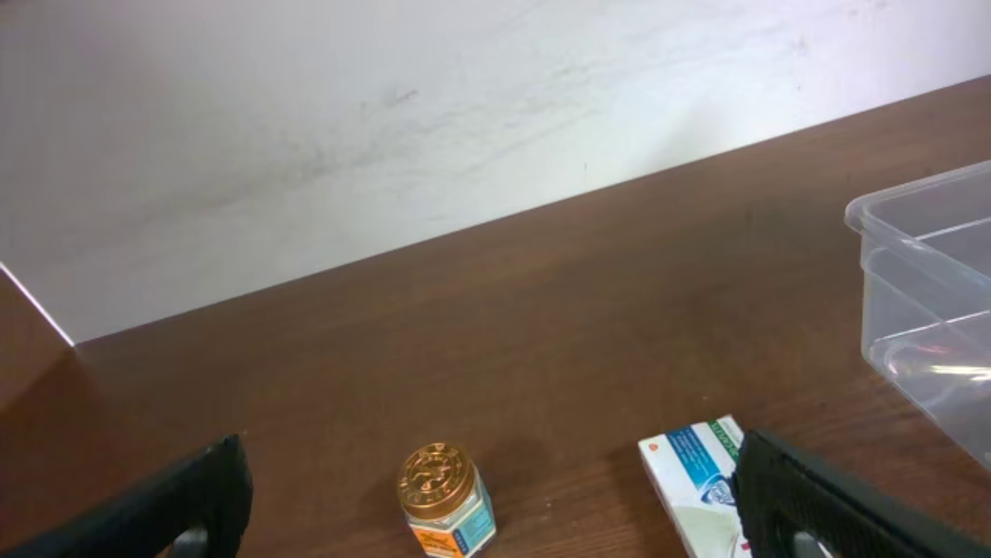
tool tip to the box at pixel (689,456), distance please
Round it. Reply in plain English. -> The gap from the gripper tips to the box at pixel (689,456) is around 0.19 metres.
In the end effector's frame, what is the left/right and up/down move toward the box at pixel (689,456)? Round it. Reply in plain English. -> In the end effector's frame, pointing the fingers straight at the box at pixel (689,456) calls for a shift of 0.10 metres right and 0.11 metres down.
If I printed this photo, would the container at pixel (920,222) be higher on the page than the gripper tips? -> Yes.
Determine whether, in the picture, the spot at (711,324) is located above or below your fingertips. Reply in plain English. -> The spot at (711,324) appears above the fingertips in the picture.
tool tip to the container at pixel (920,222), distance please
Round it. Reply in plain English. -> The gap from the gripper tips to the container at pixel (920,222) is around 0.29 metres.
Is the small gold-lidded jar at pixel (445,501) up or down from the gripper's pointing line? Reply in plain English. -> For pointing at the small gold-lidded jar at pixel (445,501), the required vertical shift in gripper coordinates is down.
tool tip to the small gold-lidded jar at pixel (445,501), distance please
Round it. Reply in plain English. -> The gap from the gripper tips to the small gold-lidded jar at pixel (445,501) is around 0.16 metres.
